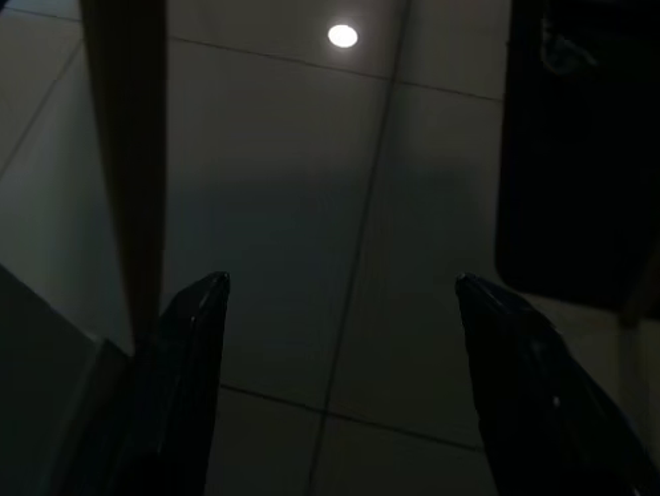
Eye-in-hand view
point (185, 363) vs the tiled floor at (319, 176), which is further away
the tiled floor at (319, 176)
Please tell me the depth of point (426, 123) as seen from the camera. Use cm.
Estimated at 90.3 cm.
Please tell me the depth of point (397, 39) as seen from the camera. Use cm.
That's 98.0 cm.
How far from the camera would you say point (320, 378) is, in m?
Somewhere near 0.707 m.
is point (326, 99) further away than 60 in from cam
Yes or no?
No
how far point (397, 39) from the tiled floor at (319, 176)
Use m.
My estimate is 0.336 m.
